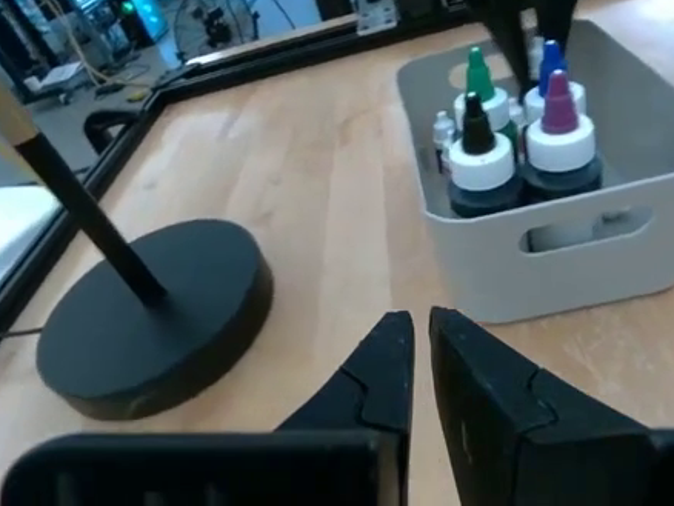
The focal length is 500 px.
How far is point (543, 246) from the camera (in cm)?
23.3
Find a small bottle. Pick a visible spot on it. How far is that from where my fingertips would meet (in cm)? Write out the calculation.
Where the fingertips would meet: pixel (414, 321), depth ≈ 11.0 cm
Small bottle: pixel (485, 188), depth ≈ 21.8 cm
Forward = object depth - fingertip depth = 21.8 - 11.0 = 10.8 cm
Right of the fingertips ≈ 4.1 cm
Down from the fingertips ≈ -3.9 cm
Straight-line distance = √(forward² + right² + down²) = √(10.8² + 4.1² + (-3.9)²) = 12.2 cm
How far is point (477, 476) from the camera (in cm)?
7.4
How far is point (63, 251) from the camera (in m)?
0.45
